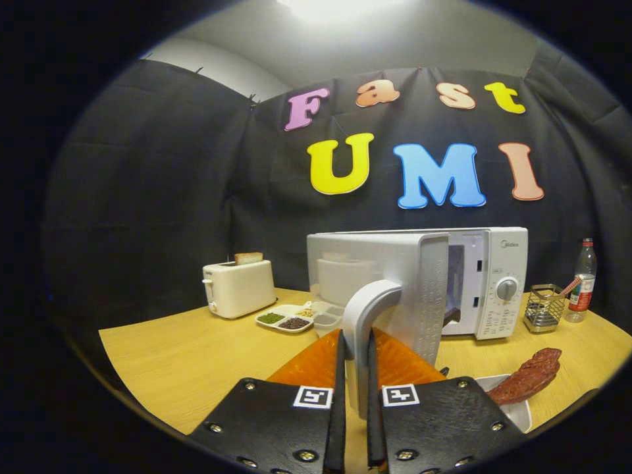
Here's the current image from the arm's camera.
closer: the white microwave located at (486, 280) or the orange mat located at (318, 366) ... the orange mat
the white toaster located at (239, 287) minus the wooden table located at (192, 355) depth ... 22cm
distance camera to the spot at (467, 280) ... 27cm
the spot at (189, 176)/the divided tray located at (288, 319) closer to camera ... the divided tray located at (288, 319)
depth reading for the spot at (291, 180) ... 94cm
the spot at (476, 186) camera depth ... 59cm
